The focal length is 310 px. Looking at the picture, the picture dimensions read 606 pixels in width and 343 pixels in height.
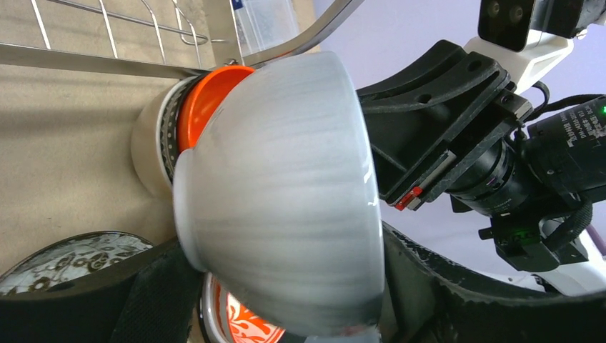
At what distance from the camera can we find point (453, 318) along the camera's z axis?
2.82 inches

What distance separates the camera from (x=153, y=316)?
0.318 feet

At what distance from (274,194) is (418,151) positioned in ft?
0.399

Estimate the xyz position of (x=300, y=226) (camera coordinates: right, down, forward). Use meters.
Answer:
(-0.002, 0.014, 0.085)

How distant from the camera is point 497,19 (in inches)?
7.31

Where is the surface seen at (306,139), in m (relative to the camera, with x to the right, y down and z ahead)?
(0.000, -0.010, 0.087)

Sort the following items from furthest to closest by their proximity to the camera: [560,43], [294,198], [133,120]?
[133,120]
[560,43]
[294,198]

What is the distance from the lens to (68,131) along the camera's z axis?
210 millimetres

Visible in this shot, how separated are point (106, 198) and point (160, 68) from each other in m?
0.108

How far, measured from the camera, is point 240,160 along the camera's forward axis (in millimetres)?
92

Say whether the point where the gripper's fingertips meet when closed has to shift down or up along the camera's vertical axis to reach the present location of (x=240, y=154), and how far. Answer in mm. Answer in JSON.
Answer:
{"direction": "up", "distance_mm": 31}

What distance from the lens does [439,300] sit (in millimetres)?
79

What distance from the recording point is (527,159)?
216mm

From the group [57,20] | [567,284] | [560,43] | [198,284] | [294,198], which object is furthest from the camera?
[567,284]

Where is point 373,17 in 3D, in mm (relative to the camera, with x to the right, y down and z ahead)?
(137, -326, 635)

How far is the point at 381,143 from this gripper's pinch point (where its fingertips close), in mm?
75

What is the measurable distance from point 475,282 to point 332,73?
0.072 metres

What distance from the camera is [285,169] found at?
8.6 cm

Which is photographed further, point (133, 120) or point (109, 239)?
point (133, 120)

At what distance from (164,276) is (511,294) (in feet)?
0.330

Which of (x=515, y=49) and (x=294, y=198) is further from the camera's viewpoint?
(x=515, y=49)

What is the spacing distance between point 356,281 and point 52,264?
0.186 meters

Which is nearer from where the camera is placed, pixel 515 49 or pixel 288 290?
pixel 288 290

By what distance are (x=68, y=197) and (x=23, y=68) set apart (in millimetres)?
85

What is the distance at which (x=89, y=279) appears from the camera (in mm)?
83

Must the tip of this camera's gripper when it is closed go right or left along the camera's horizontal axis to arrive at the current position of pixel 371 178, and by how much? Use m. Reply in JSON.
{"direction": "right", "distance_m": 0.025}

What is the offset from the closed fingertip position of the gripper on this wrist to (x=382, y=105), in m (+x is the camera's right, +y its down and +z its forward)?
(0.050, -0.064, 0.024)
